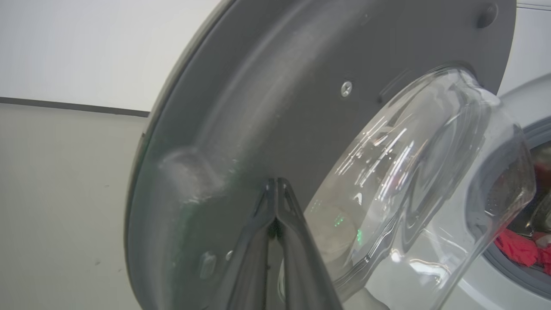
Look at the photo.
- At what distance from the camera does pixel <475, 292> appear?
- It's 42.6 cm away.
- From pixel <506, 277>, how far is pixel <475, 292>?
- It comes to 6.7 cm.
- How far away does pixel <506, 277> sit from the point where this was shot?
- Roughly 39.5 cm from the viewpoint.
